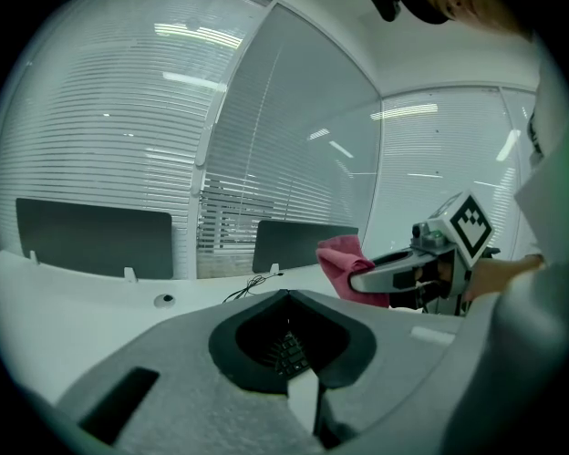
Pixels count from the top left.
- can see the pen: False.
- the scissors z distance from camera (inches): No scissors in this image.
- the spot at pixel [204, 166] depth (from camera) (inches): 16.6
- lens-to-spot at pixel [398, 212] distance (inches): 35.9
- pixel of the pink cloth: [342, 263]
